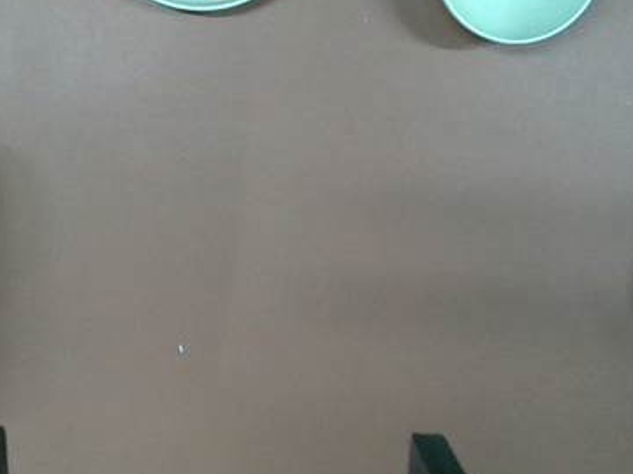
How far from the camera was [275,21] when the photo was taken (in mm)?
581

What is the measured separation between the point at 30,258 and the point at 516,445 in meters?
0.49

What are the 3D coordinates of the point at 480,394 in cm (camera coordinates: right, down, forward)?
(15.2, 14.7, 66.1)

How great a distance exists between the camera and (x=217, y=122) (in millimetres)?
592

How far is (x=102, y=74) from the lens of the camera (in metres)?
0.58

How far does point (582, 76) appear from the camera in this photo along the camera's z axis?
0.61 meters

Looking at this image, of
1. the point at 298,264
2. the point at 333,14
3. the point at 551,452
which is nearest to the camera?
the point at 333,14

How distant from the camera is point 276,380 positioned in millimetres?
642

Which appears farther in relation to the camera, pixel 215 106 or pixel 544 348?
pixel 544 348

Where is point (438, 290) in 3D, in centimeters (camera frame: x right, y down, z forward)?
(11.0, 4.8, 63.8)

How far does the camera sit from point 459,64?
602mm

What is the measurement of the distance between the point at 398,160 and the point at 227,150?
151 millimetres

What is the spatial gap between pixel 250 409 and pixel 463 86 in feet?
1.16

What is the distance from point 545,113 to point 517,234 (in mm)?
110

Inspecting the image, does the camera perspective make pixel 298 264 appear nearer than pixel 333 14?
No

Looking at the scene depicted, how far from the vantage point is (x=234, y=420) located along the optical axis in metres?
0.65

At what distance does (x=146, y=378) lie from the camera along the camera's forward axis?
632mm

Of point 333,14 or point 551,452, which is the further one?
point 551,452

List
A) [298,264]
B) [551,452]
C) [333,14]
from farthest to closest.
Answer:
[551,452], [298,264], [333,14]

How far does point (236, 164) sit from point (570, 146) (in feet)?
0.97

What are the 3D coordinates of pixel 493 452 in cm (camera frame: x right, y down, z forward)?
(16.6, 20.4, 67.2)

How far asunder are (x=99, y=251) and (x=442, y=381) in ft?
1.11

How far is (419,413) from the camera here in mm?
659
